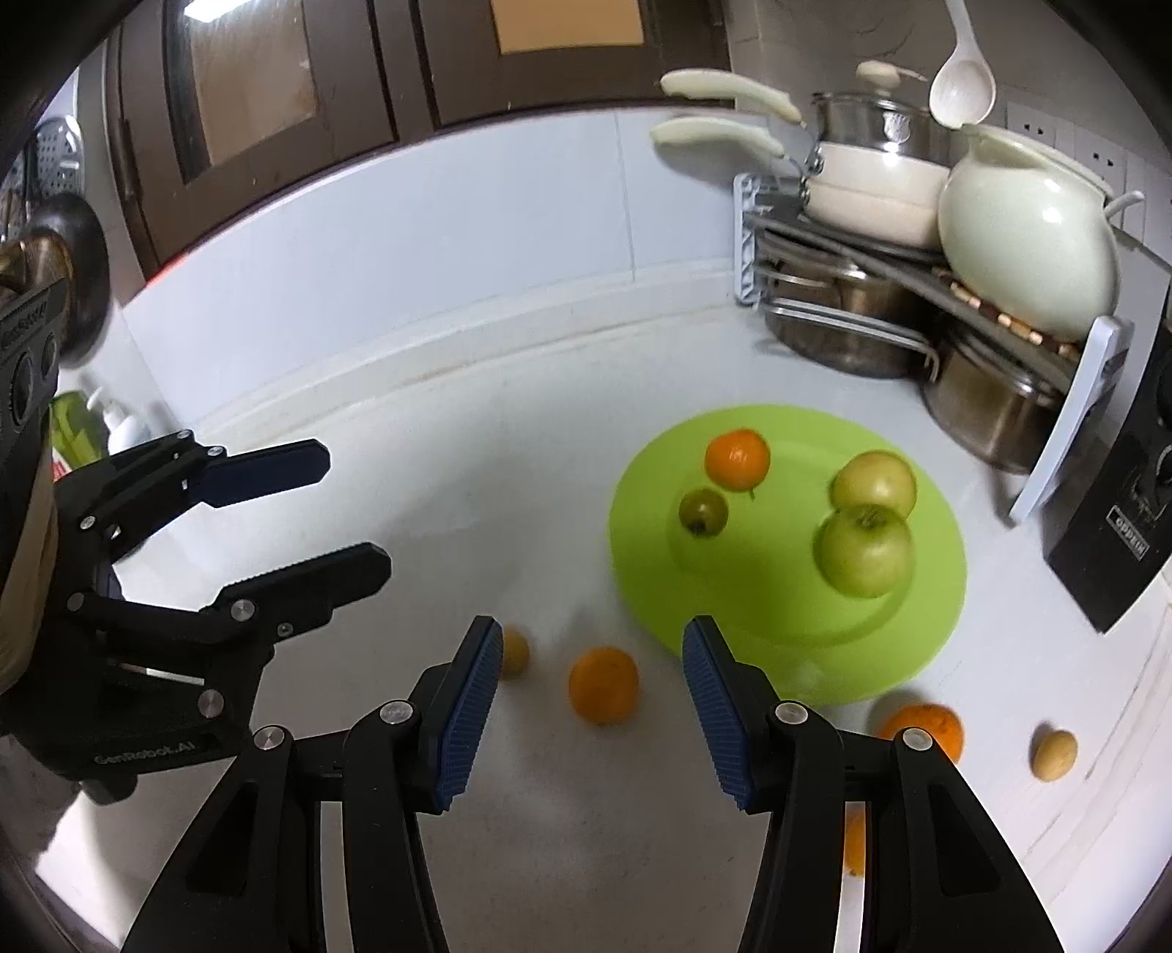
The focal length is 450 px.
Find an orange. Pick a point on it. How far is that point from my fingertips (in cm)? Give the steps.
Where the fingertips would meet: at (596, 628), depth ≈ 12.9 cm
Orange: at (604, 679), depth ≈ 18.2 cm
Ahead = object depth - fingertip depth = 18.2 - 12.9 = 5.3 cm
Right of the fingertips ≈ 0.4 cm
Down from the fingertips ≈ 3.8 cm
Distance = √(ahead² + right² + down²) = √(5.3² + 0.4² + 3.8²) = 6.5 cm
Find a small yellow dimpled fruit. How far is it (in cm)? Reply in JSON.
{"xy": [514, 663], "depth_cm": 20.6}
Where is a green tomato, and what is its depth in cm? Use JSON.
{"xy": [864, 544], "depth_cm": 18.9}
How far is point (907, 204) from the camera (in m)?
0.237
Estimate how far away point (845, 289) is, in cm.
31.0
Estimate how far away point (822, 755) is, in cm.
6.3
